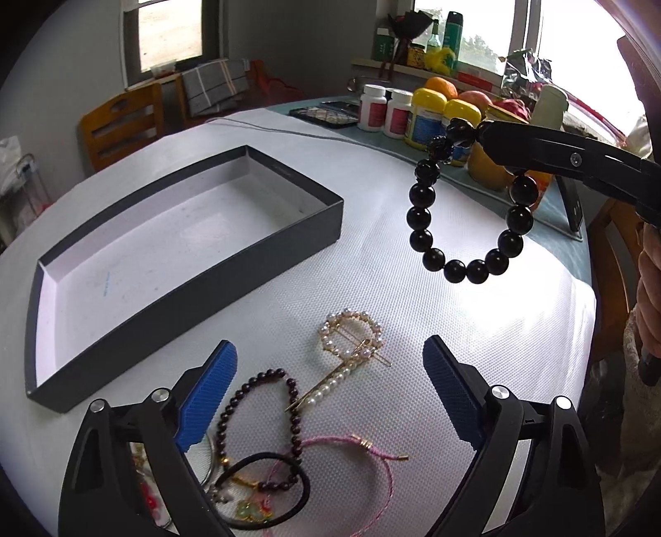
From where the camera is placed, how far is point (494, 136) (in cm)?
7.5

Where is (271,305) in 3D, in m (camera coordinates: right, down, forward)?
(-0.041, 0.023, 0.174)

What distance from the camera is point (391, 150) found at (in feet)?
1.223

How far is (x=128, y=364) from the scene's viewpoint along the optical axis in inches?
4.92

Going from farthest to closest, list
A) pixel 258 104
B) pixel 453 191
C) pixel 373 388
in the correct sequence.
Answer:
pixel 258 104
pixel 453 191
pixel 373 388

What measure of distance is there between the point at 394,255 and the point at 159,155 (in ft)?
1.486

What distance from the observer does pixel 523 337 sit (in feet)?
0.528

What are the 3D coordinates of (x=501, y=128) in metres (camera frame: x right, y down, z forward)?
(0.067, -0.057, 0.071)

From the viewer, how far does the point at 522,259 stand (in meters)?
0.224

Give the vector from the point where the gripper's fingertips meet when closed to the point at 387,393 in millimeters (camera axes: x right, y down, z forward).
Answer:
(34, 37, 6)

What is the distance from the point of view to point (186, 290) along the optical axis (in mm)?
133

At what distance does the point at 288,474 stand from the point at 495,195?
0.406 metres

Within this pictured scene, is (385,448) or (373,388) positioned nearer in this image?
(385,448)

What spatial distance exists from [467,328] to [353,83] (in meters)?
0.753

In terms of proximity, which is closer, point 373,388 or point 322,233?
point 373,388

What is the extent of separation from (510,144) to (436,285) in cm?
13.7

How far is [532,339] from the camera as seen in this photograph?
159 mm

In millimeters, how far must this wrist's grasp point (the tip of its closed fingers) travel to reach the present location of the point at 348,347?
31

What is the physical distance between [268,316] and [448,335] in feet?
0.417

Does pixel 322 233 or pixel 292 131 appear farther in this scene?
pixel 292 131

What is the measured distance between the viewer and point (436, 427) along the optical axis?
0.121 m

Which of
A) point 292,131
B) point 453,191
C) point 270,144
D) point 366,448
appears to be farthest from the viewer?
point 292,131

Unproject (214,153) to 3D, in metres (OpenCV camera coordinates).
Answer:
(-0.188, -0.193, 0.348)

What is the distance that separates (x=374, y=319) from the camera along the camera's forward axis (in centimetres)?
17.1

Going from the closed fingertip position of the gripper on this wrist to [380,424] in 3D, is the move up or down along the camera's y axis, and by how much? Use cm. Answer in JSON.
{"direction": "down", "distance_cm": 5.1}

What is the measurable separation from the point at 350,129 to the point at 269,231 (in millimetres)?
336

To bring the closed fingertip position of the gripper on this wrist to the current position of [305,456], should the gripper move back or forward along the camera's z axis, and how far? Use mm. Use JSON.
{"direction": "back", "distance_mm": 20}
